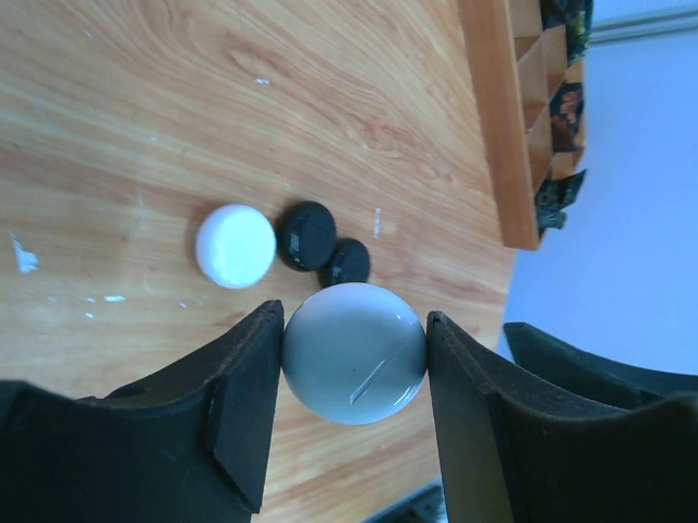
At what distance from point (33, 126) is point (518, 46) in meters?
0.488

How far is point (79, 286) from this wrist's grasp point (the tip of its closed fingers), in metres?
0.139

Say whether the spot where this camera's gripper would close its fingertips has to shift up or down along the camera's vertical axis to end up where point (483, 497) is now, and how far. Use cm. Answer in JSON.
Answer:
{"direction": "down", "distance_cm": 2.6}

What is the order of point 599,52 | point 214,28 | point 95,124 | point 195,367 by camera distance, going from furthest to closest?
point 599,52 → point 214,28 → point 95,124 → point 195,367

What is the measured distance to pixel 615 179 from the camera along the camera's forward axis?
0.683 metres

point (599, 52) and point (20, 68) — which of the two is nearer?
point (20, 68)

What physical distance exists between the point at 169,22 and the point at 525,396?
0.234m

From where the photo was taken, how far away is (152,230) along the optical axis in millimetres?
221

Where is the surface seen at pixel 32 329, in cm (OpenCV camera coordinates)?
(-14.4, 2.9, 18.7)

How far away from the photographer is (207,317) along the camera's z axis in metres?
0.256

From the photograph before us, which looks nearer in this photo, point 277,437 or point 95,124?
point 95,124

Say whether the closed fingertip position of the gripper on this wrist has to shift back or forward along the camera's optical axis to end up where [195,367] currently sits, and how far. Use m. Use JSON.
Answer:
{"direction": "back", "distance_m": 0.059}

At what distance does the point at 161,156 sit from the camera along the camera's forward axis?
21.9 centimetres

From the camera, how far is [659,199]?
2.106 ft

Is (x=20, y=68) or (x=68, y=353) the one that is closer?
(x=20, y=68)

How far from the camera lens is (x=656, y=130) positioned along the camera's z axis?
25.88 inches

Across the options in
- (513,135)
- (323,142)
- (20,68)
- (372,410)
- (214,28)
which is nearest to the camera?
(372,410)

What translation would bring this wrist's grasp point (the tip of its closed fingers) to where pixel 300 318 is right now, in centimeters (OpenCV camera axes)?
(-1.7, -0.1, -1.0)

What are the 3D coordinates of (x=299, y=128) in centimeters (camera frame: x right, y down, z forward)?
(-3.8, -9.3, 28.8)

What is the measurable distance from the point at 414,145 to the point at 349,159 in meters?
0.096

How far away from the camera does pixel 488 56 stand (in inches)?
17.24

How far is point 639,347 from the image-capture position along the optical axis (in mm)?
632

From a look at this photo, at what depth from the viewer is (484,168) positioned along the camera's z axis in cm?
52.9

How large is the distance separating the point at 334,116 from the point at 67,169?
0.181 metres

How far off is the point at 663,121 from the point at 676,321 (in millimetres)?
309

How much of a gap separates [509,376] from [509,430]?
22mm

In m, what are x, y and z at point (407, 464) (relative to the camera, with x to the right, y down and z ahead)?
(0.060, 0.231, 0.491)
